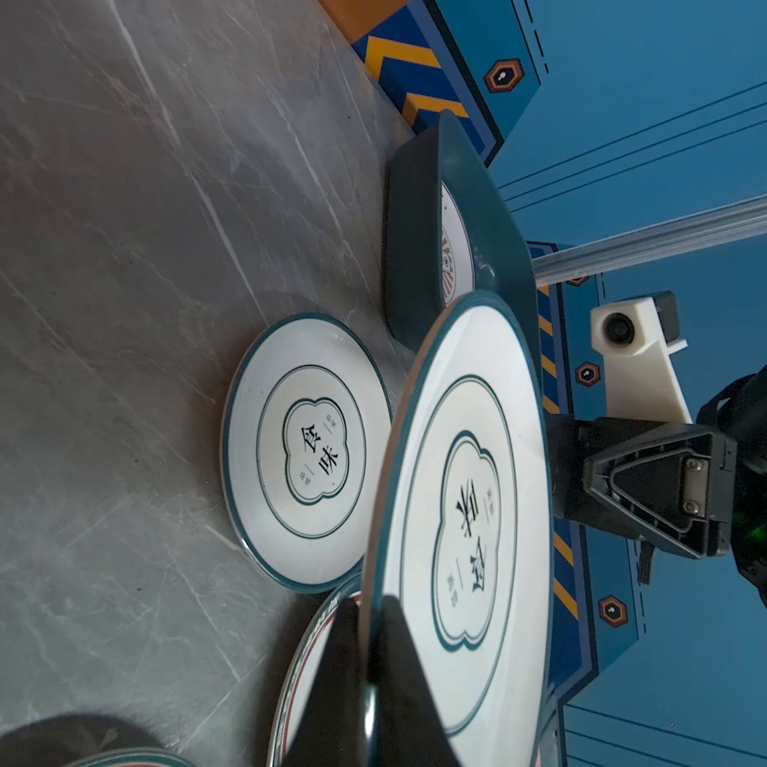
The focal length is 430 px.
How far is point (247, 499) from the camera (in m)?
0.265
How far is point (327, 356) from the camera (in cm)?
34.0
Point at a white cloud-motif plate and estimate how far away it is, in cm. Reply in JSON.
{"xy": [305, 411], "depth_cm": 31.7}
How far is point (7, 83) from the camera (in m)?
0.190
